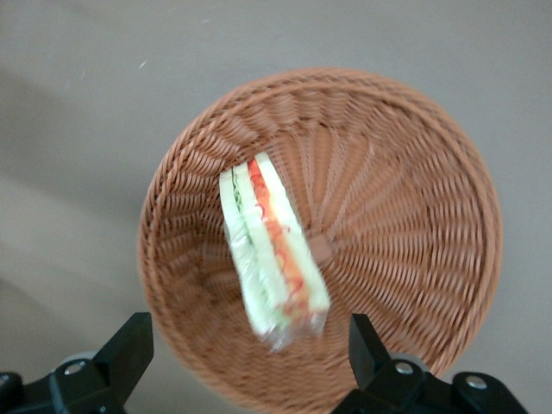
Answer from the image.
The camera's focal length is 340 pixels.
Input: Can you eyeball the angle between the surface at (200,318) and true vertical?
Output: approximately 34°
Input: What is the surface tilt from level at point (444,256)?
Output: approximately 50°
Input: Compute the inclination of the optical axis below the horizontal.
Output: approximately 84°
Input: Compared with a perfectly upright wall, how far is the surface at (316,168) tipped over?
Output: approximately 85°
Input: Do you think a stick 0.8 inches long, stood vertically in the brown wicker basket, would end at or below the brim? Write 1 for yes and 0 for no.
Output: 1
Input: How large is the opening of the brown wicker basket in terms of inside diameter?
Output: approximately 10.7 inches
